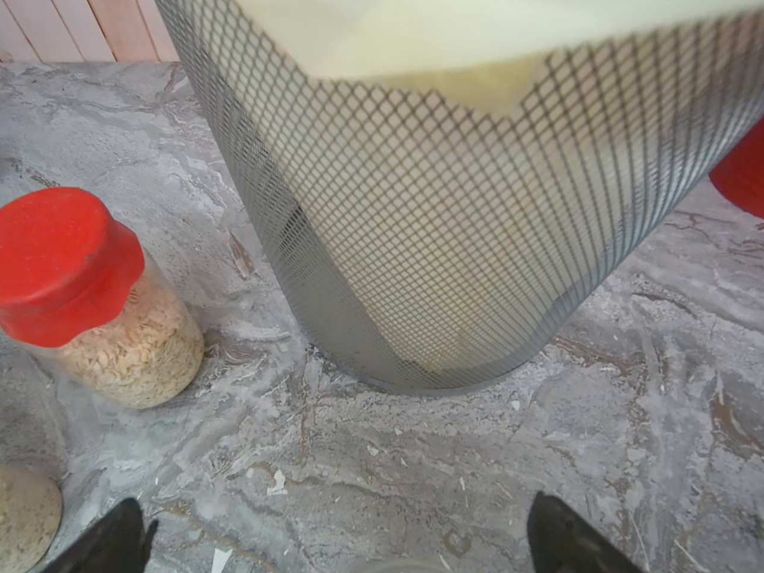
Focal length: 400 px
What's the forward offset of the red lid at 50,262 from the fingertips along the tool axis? about 9.9 cm
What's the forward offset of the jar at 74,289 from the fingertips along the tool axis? about 9.3 cm
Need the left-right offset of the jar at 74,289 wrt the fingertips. left: 11.8 cm
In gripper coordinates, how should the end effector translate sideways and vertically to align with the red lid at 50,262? left: 13.0 cm, up: 2.1 cm
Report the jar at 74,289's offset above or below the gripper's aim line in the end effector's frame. up: 1.2 cm
